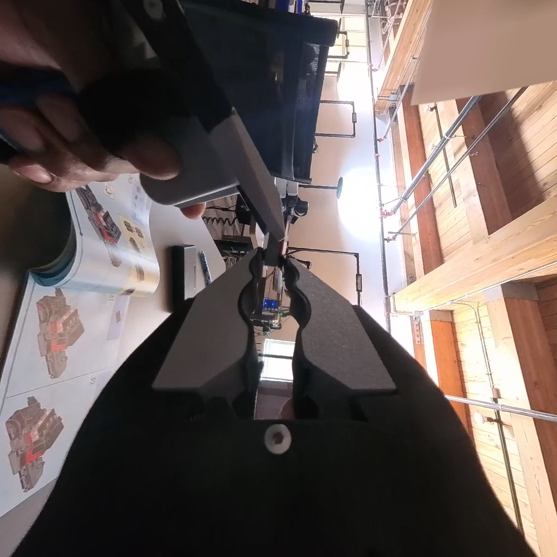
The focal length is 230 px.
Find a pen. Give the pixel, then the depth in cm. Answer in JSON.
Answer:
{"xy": [205, 268], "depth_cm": 57.0}

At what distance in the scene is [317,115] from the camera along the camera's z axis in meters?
0.685

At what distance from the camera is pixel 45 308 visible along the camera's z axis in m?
0.206

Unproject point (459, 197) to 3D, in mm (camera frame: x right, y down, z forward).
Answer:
(2690, -1206, 3476)

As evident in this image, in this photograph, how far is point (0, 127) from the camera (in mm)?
105

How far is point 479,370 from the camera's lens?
9.442 feet

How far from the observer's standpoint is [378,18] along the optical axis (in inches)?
196.81

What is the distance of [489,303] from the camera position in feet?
8.036

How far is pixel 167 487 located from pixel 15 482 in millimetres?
282

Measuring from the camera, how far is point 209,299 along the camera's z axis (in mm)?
96

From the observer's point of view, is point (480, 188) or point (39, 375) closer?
point (39, 375)

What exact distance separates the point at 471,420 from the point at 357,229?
3.300 m

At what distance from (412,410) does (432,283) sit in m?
3.331

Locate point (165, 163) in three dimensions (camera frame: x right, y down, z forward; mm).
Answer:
(-51, -52, 105)

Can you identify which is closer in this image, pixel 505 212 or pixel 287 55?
pixel 287 55

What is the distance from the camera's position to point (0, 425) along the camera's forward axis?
0.594 feet

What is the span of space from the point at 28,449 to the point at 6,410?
0.049m

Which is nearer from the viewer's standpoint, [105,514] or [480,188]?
[105,514]

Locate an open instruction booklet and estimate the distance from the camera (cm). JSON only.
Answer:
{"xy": [60, 316], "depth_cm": 22.1}
